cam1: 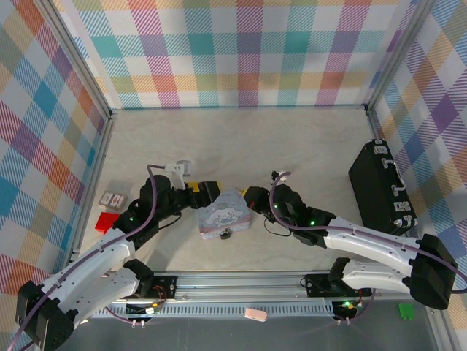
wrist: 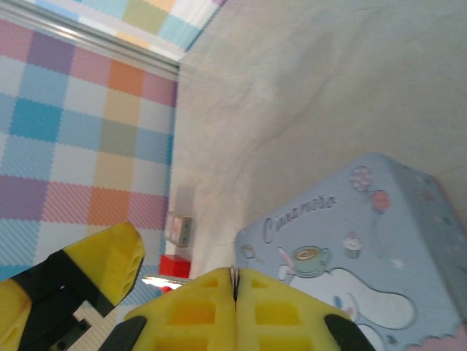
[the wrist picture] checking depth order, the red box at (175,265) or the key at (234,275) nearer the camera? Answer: The key is closest.
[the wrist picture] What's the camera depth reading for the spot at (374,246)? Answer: 17.3 centimetres.
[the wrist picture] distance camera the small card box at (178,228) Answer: About 55.5 centimetres from the camera.
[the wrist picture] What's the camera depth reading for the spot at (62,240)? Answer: 60.5 centimetres from the camera.
